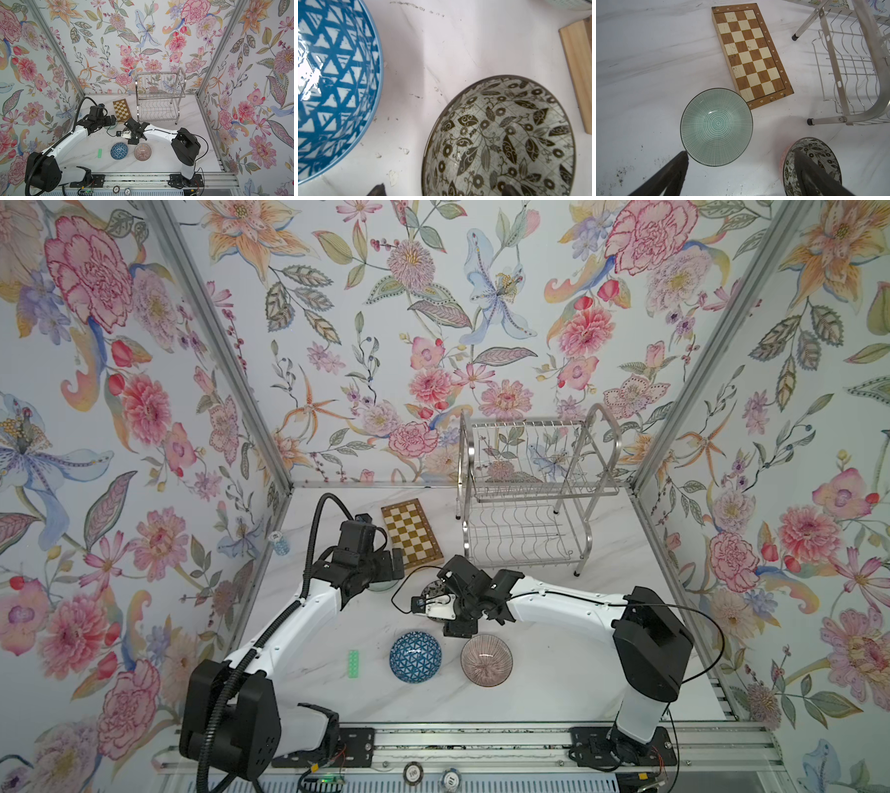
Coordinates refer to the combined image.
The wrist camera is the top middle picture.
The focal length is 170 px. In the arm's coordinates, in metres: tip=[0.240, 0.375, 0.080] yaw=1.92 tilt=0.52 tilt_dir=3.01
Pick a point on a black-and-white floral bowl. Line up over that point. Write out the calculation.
Black-and-white floral bowl: pixel (498, 164)
Where the gripper would land: (431, 176)
Gap right in the image ≈ 0.073 m
Gap up in the image ≈ -0.012 m (measured parallel to the ground, though from here the point appears above the landing spot)
Image right, in the arm's axes = (cos(yaw), sin(yaw)) = (cos(1.92), sin(1.92)) = (-0.342, 0.940)
Image up, in the arm's axes = (-sin(yaw), cos(yaw)) = (-0.940, -0.342)
Move = gap right × image right + gap up × image up = 0.073 × (-0.342, 0.940) + (-0.012) × (-0.940, -0.342) = (-0.014, 0.073) m
Goal = tip + move = (0.240, 0.375) + (-0.014, 0.073) = (0.226, 0.448) m
Distance to move = √((-0.014)² + 0.073²) = 0.074 m
Already lined up (within 0.02 m)? 0.074 ≥ 0.02, so no
